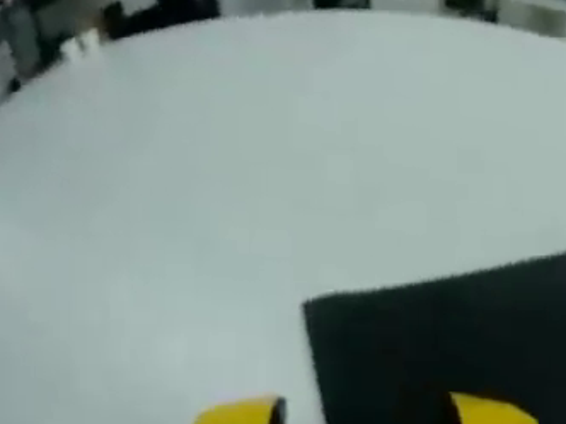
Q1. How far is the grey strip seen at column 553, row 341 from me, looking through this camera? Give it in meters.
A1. 0.130m

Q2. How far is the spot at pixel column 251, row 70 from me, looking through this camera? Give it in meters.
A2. 0.485m

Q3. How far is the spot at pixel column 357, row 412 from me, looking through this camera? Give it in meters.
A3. 0.131m

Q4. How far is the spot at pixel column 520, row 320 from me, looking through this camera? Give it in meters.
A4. 0.143m

